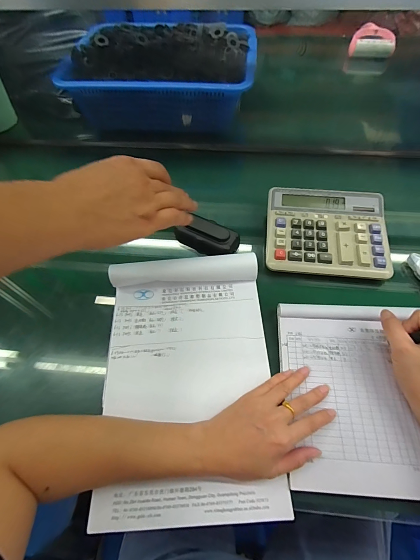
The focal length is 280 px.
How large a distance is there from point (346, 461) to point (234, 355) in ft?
0.550

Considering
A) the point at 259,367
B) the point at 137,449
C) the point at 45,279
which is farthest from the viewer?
the point at 45,279

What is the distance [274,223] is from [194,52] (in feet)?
1.290

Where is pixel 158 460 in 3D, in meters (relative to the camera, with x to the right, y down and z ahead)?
(-0.051, 0.182, 0.282)

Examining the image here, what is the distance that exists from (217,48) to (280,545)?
2.977 ft

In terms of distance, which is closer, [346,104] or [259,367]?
[259,367]

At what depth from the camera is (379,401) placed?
1.103ft

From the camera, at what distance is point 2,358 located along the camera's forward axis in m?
1.071

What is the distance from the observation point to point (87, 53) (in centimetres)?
57.6

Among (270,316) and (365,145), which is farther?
(365,145)

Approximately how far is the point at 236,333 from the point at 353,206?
0.289 meters

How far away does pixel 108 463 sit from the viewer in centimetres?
28.0

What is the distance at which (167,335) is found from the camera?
39.2 cm

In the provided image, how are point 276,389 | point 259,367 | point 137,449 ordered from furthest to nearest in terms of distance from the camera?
point 259,367
point 276,389
point 137,449

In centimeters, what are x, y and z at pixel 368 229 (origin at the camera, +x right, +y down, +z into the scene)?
(25.1, -7.9, 44.1)

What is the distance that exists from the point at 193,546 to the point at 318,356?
33.5 cm

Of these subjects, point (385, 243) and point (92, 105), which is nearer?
point (385, 243)

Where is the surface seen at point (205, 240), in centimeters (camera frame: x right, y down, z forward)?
(-0.7, -6.5, 45.5)

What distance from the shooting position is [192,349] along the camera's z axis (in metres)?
0.381

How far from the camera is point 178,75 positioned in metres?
0.542

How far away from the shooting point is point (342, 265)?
422 millimetres

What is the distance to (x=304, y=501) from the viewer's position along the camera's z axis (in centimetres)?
29.7

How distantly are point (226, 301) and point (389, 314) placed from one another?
0.688 ft
